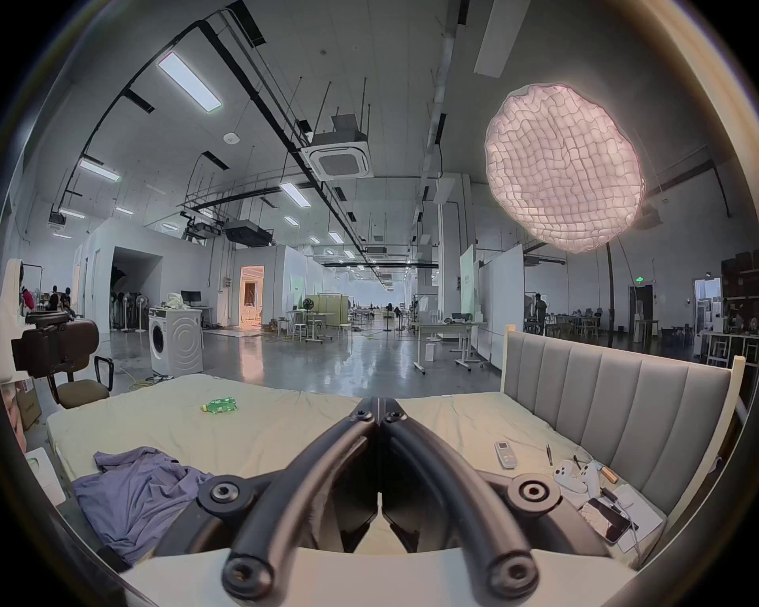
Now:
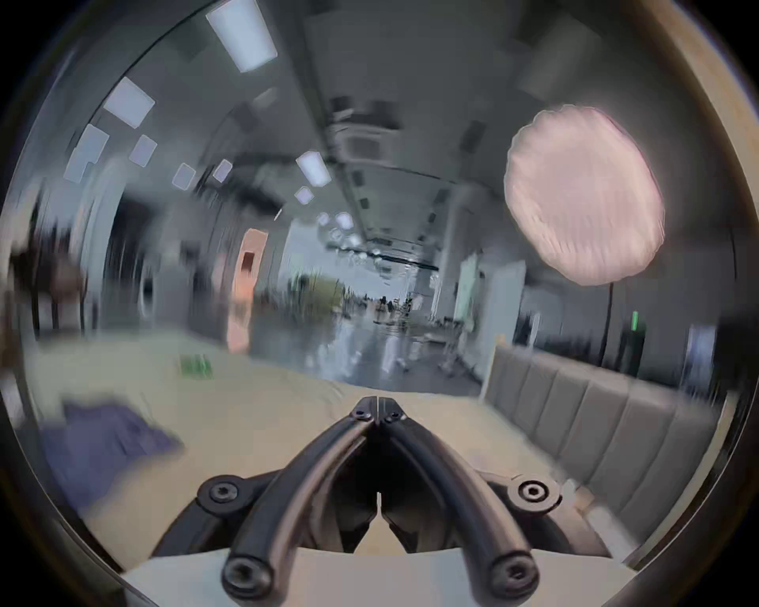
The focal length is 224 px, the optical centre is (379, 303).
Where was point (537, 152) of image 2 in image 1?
[510, 138]
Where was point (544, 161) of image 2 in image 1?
[519, 145]
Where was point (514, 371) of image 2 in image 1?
[529, 358]
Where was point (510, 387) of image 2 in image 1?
[529, 372]
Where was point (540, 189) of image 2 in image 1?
[521, 173]
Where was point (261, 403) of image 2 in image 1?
[291, 433]
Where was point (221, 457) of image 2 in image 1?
hidden
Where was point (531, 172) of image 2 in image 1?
[509, 159]
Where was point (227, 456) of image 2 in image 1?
hidden
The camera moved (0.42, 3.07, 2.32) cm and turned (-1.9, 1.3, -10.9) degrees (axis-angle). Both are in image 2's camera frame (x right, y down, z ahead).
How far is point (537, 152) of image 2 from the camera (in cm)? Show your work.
Match in image 1: (510, 138)
Lens distortion: too large to triangulate
Depth by eye ≈ 71.2 cm
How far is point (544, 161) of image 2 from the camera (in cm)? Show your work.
Match in image 1: (519, 145)
Lens distortion: too large to triangulate
Depth by eye ≈ 71.1 cm
